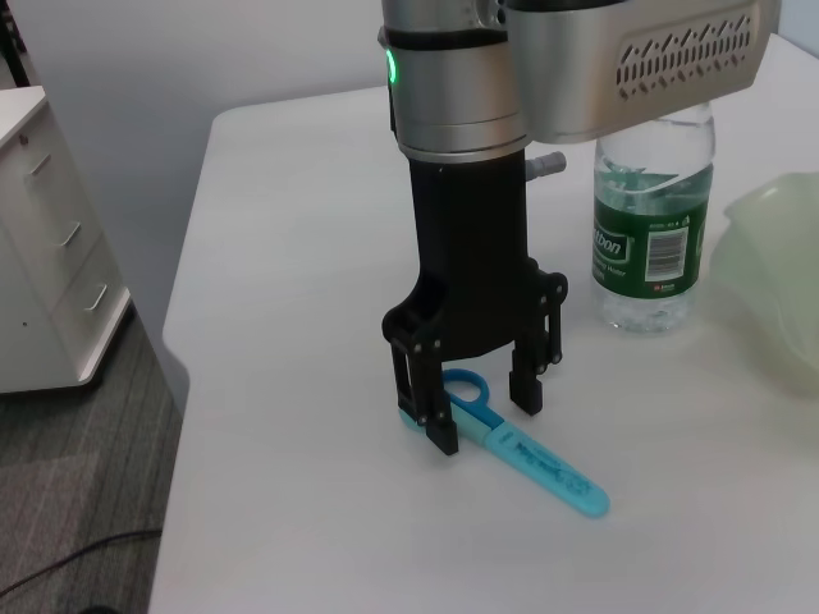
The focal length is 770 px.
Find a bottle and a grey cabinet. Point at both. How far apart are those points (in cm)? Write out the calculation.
Bottle: pixel (652, 224), depth: about 40.6 cm
Grey cabinet: pixel (51, 256), depth: about 155.8 cm
Offset in the image plane: about 85.2 cm
Depth offset = 155.8 - 40.6 = 115.2 cm
Distance = sqrt(offset in the image plane^2 + depth offset^2) = sqrt(85.2^2 + 115.2^2) = 143.3 cm
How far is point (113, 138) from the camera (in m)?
0.822
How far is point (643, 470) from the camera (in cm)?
37.1
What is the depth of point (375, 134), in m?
0.722
